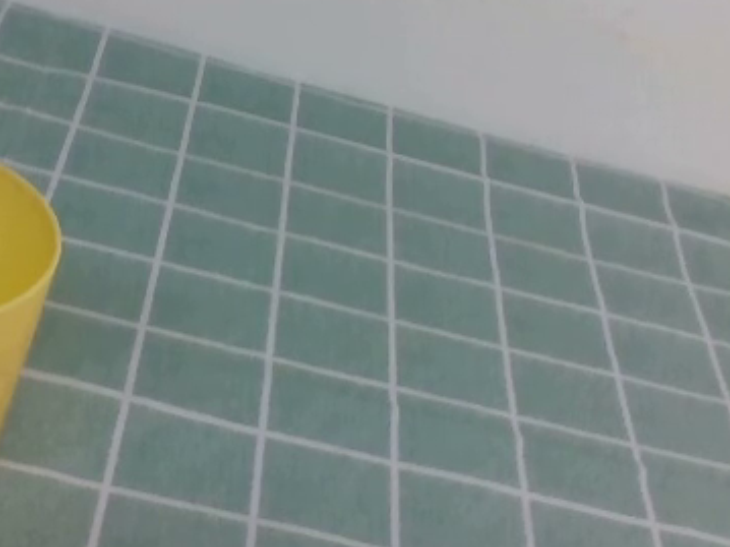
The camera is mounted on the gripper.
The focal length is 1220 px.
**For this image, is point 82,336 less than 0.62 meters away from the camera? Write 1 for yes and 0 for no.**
1

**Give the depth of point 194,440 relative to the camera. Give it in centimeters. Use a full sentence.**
Measured from the camera, point 194,440 is 38.6 centimeters away.

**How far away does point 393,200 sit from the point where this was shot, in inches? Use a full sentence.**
The estimated depth of point 393,200 from the camera is 20.6 inches.

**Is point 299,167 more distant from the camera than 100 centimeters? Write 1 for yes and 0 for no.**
0

